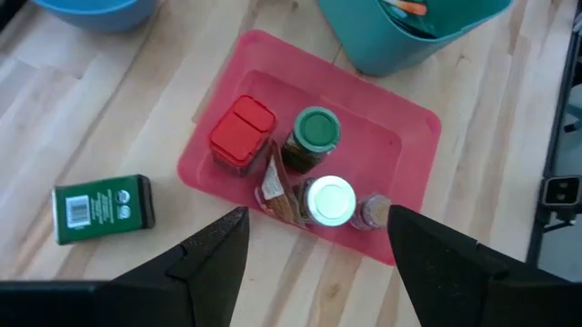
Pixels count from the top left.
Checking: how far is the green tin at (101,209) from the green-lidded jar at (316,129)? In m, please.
0.227 meters
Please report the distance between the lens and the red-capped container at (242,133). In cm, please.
28.0 centimeters
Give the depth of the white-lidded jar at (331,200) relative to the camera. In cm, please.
25.9 centimeters
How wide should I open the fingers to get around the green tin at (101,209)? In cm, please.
5.5 centimeters
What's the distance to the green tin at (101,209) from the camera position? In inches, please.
11.5 inches
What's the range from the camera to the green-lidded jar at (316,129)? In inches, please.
10.6 inches
